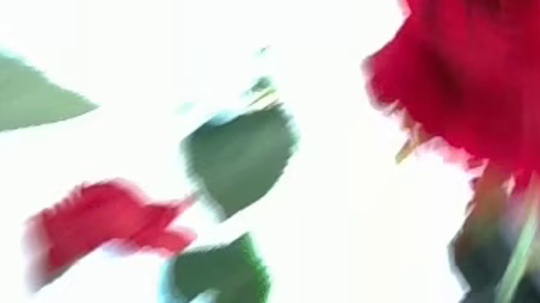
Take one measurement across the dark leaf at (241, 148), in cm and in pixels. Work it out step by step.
Real size ≈ 7.1 cm
Opposite edges: (226, 121), (266, 192)
Apparent size = √((266 - 226)² + (192 - 121)²) = 81 px
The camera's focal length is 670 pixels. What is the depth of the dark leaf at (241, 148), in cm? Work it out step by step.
Depth = focal length · real size / apparent size = 670 · 7.1 / 81 = 58.7 cm
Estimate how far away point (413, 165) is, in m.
0.940
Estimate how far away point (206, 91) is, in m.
0.546
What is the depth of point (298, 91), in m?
0.691
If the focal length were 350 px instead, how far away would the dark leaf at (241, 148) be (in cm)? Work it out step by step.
Depth = focal length · real size / apparent size = 350 · 7.1 / 81 = 30.7 cm
